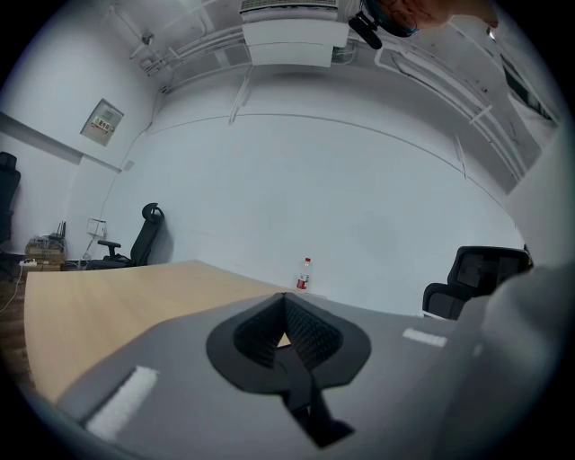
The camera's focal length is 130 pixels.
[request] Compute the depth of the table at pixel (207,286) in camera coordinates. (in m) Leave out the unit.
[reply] 0.591
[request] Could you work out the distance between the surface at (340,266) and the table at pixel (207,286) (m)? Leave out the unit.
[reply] 0.808
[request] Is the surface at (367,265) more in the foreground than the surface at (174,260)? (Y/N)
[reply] Y
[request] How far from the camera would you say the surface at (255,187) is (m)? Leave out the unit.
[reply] 0.970
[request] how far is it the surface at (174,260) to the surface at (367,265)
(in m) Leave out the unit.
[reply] 1.536
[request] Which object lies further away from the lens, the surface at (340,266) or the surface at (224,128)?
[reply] surface at (224,128)
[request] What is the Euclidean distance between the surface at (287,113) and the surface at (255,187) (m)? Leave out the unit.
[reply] 0.786
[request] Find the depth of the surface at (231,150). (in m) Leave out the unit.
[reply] 1.028
